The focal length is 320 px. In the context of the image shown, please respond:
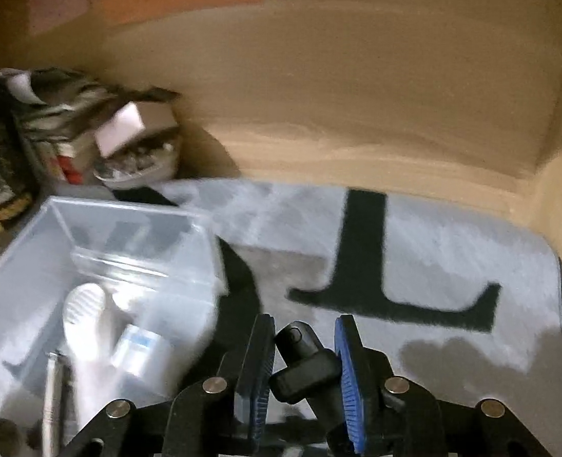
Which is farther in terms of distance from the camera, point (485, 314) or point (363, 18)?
point (363, 18)

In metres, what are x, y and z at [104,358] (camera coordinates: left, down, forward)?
(0.111, 0.078, 0.162)

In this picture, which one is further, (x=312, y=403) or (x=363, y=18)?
(x=363, y=18)

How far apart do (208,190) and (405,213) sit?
0.201 m

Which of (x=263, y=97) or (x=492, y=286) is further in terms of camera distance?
(x=263, y=97)

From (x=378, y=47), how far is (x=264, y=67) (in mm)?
117

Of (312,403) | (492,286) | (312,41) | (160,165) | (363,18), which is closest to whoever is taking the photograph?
(312,403)

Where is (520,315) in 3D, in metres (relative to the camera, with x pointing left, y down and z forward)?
(-0.192, 0.067, 0.194)

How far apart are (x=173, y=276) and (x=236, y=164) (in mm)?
189

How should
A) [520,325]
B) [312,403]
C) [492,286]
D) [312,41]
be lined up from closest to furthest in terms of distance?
[312,403] < [520,325] < [492,286] < [312,41]

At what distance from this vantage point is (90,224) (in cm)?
22.3

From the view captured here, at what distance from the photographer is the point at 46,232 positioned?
0.700 ft

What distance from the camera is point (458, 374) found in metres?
0.170

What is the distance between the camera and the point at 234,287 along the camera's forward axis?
23.9 centimetres

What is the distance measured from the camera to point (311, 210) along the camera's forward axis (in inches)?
11.78

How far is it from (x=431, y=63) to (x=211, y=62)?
227 mm

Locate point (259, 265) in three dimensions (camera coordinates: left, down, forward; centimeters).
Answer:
(1.7, 3.0, 25.5)

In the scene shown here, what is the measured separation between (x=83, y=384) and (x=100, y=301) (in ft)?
0.189

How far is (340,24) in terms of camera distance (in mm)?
253

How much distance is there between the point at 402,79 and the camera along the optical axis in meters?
0.270

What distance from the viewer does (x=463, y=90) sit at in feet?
0.832

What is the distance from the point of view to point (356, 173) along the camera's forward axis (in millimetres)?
348

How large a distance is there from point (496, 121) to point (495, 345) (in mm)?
222
